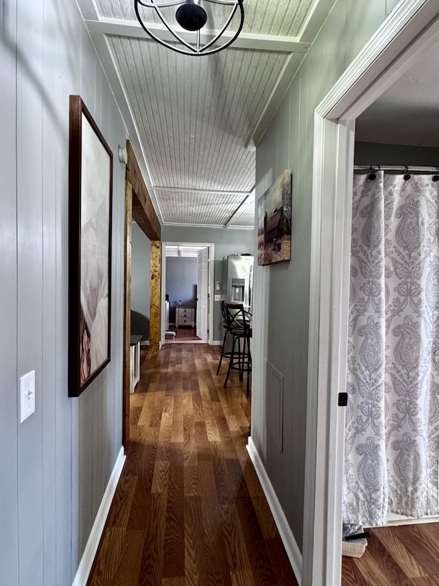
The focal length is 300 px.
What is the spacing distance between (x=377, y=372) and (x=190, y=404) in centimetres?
222

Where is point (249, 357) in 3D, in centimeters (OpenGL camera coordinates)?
(34, -74, -344)

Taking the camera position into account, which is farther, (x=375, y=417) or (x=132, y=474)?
(x=132, y=474)

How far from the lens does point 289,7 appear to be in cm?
120

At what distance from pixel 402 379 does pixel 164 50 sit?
2092 mm

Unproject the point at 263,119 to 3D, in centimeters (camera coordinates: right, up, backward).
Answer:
(29, 117, -201)

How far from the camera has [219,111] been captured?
196cm

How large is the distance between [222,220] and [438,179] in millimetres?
4236

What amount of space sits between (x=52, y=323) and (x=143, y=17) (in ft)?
4.34

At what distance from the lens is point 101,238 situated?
4.98 ft

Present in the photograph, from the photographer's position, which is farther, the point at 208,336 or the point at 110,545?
the point at 208,336

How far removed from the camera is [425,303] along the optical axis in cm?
162

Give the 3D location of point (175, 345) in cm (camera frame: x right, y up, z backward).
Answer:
(-91, -109, -627)

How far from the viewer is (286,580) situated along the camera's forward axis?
1385 millimetres

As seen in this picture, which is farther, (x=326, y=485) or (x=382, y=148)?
(x=382, y=148)

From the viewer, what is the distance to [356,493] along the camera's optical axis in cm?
159

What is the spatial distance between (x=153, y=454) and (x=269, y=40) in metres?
2.70

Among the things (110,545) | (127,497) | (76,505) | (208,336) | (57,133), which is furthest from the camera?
(208,336)

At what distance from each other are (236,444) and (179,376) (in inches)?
72.9

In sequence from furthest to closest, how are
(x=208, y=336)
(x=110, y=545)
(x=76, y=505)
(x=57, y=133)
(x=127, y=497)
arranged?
(x=208, y=336), (x=127, y=497), (x=110, y=545), (x=76, y=505), (x=57, y=133)

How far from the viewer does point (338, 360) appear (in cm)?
122

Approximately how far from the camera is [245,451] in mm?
2404

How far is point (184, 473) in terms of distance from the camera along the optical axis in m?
2.12
